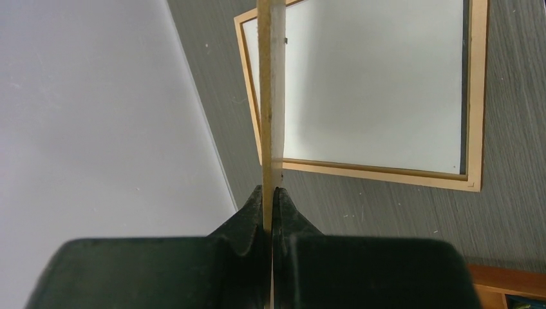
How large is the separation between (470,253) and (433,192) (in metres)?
0.11

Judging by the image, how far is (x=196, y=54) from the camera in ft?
2.44

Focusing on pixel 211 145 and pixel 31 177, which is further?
pixel 211 145

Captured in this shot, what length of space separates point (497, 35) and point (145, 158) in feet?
2.37

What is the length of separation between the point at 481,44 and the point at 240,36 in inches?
17.13

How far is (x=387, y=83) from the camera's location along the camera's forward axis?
17.19 inches

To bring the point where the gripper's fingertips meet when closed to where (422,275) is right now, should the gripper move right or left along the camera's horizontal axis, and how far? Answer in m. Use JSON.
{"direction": "right", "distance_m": 0.019}

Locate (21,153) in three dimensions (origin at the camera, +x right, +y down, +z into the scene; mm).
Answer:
(-501, -6, 549)

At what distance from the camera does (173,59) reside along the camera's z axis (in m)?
0.79

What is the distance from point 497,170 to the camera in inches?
14.88

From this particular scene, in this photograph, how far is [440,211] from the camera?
445 millimetres

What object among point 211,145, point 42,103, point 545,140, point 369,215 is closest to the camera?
point 545,140

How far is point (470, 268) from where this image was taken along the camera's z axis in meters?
0.43

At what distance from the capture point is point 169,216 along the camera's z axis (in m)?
0.73

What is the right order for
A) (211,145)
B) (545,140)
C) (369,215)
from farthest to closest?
(211,145), (369,215), (545,140)

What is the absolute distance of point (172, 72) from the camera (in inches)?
30.95

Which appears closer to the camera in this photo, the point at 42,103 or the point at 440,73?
the point at 440,73

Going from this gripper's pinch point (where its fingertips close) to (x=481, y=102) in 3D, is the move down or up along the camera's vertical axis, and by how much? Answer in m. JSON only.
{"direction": "up", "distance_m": 0.088}

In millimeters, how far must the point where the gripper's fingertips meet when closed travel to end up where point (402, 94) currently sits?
362

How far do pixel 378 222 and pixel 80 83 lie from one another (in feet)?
2.34

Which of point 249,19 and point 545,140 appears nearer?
point 545,140

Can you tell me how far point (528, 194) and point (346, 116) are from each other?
0.912ft

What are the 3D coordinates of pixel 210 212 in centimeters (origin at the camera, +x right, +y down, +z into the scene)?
(-18.2, 16.4, 81.7)

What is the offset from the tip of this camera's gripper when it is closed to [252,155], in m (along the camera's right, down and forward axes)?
(-0.050, -0.020, 0.565)

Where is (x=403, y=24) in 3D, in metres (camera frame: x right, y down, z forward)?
(0.188, -0.190, 0.396)

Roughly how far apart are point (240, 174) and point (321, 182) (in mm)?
265

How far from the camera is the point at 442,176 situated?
1.377ft
